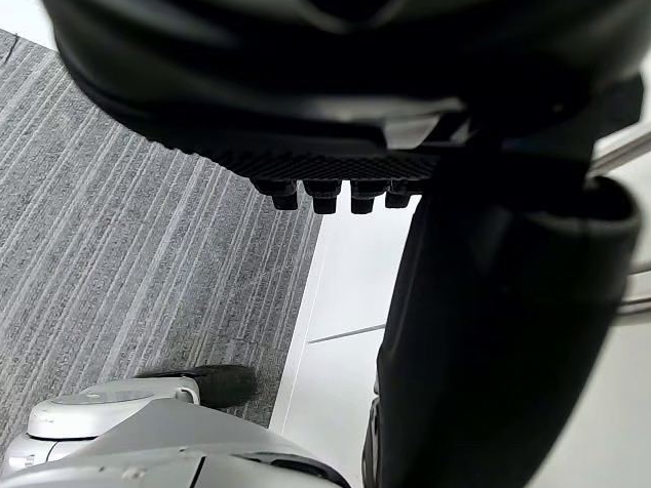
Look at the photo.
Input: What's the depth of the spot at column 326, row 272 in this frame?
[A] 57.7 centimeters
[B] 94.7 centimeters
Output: [A]
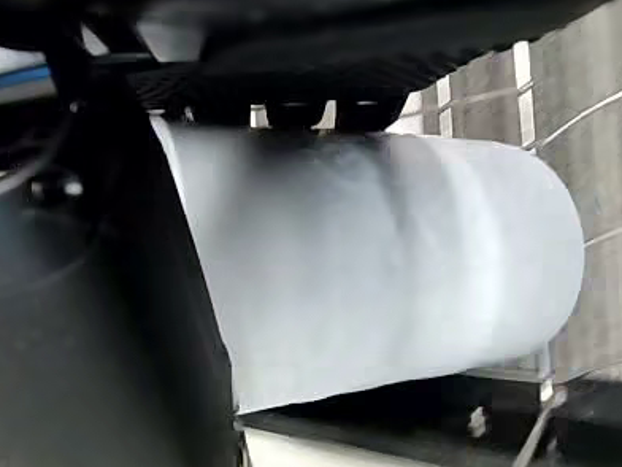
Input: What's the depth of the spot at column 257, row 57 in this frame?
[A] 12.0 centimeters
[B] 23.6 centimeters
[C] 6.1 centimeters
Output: [C]
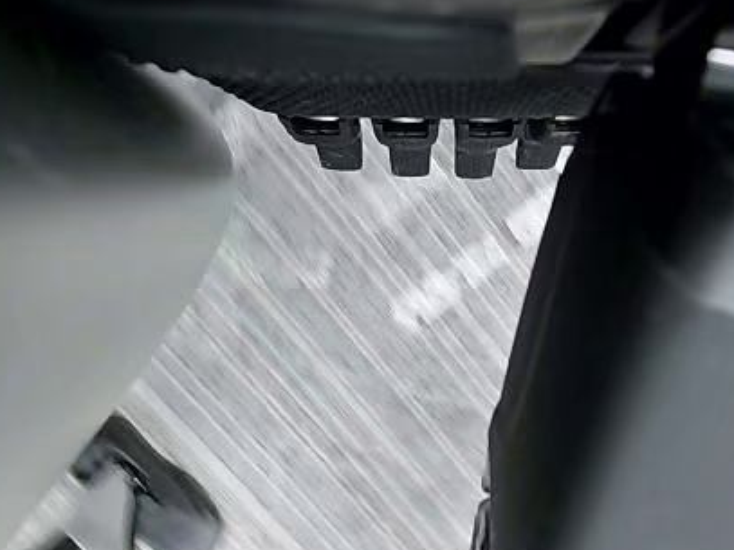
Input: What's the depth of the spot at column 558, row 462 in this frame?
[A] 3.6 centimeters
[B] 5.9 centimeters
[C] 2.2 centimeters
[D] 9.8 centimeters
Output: [B]
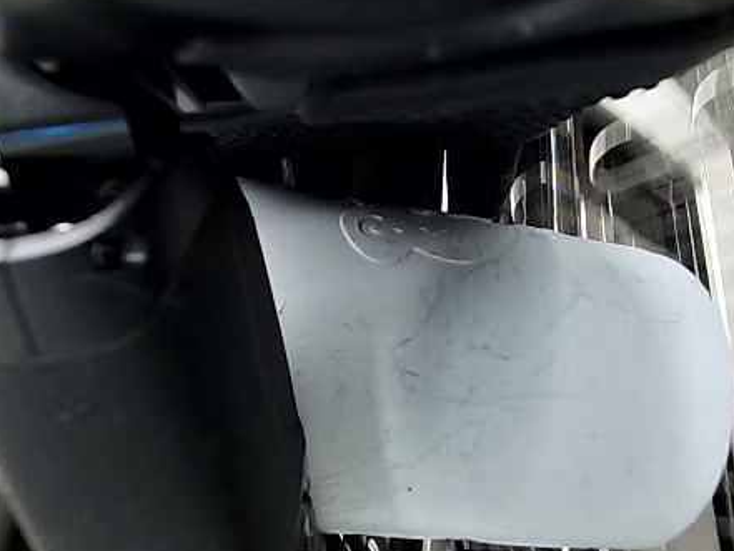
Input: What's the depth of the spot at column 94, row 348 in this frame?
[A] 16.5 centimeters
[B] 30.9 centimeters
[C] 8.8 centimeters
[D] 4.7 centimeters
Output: [D]
